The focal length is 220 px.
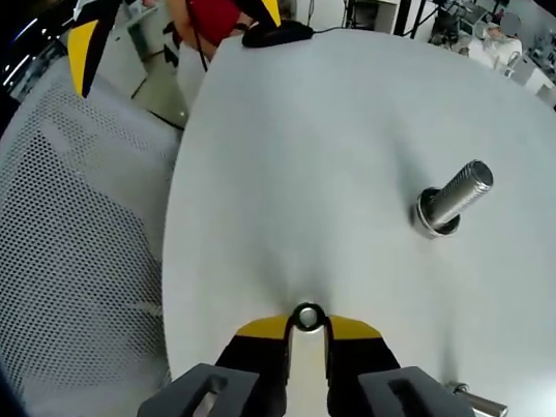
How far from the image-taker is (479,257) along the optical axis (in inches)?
4.55

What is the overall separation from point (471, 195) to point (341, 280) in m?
0.09

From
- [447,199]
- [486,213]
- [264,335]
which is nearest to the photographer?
[264,335]

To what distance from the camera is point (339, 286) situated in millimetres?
126

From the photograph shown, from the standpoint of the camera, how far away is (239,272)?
0.14m

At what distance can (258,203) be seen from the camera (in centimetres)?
15.7

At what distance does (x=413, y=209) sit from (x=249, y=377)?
14.9cm

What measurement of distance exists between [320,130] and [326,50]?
183mm

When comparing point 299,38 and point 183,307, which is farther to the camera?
point 299,38

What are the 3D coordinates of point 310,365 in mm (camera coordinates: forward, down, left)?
(106, 94, -17)

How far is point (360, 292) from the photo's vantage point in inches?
4.80

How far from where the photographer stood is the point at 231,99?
217 mm

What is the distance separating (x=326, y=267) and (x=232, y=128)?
148mm

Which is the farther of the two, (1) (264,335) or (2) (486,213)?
(2) (486,213)

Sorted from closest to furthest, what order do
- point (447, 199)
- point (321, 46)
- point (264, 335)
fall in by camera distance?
1. point (264, 335)
2. point (447, 199)
3. point (321, 46)

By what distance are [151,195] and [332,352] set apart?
0.19m

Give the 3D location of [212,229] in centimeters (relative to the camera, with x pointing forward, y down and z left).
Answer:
(15.3, 1.4, 4.7)

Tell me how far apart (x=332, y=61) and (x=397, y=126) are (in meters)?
0.14

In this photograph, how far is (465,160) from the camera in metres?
0.15

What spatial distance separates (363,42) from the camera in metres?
0.27

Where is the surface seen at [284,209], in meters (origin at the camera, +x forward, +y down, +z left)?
(0.153, 0.001, -0.004)

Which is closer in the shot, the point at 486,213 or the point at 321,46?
the point at 486,213

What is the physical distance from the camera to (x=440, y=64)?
24.1cm
